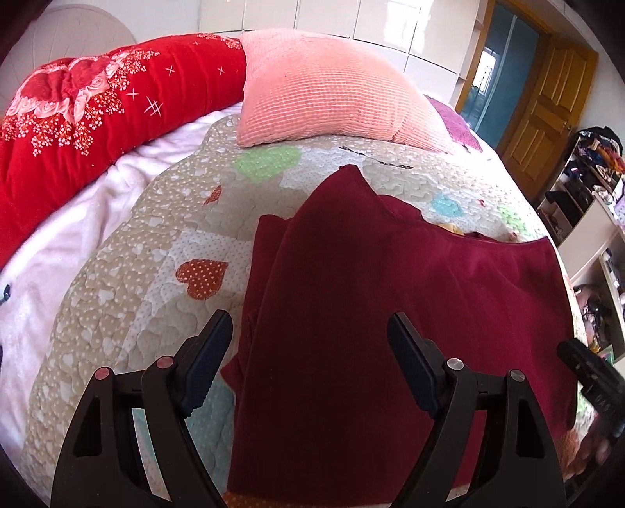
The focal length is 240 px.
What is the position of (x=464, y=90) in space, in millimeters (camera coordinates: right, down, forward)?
(1587, -1694, 1643)

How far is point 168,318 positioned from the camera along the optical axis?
0.527ft

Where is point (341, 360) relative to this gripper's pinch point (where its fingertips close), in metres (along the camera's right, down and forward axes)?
(0.021, 0.031, 0.012)

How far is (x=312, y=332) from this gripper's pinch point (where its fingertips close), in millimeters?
23

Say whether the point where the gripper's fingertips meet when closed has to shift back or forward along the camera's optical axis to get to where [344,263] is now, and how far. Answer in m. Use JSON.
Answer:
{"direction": "forward", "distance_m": 0.049}

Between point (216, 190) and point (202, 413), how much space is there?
23.1 cm

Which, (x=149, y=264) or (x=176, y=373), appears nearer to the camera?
(x=176, y=373)

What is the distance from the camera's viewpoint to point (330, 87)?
29.0 centimetres

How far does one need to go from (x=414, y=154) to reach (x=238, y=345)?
1.347 feet

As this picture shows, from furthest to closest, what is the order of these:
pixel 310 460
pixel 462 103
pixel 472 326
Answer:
pixel 462 103 → pixel 472 326 → pixel 310 460

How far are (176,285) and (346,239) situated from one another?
0.480 feet

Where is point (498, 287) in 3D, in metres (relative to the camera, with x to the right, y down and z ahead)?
(0.199, 0.032, 0.195)

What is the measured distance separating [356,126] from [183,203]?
285mm

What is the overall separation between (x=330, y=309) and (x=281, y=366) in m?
0.051

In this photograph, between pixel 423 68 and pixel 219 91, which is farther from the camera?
pixel 423 68

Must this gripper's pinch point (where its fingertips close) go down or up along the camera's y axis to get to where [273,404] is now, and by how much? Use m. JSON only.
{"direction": "down", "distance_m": 0.050}

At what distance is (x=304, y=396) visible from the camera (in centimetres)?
12.6

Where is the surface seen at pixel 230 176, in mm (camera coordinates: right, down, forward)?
(-98, -100, 277)

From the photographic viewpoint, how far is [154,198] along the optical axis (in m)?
0.236

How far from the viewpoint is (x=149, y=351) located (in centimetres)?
14.1

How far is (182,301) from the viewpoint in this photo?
17.2cm

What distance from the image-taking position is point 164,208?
231mm

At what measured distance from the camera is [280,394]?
0.405 feet

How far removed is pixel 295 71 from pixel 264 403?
0.397 meters

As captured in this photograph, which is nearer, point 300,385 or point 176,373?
point 176,373

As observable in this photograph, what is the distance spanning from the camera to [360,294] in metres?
0.170

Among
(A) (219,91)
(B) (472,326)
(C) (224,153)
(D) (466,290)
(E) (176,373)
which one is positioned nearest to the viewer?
(E) (176,373)
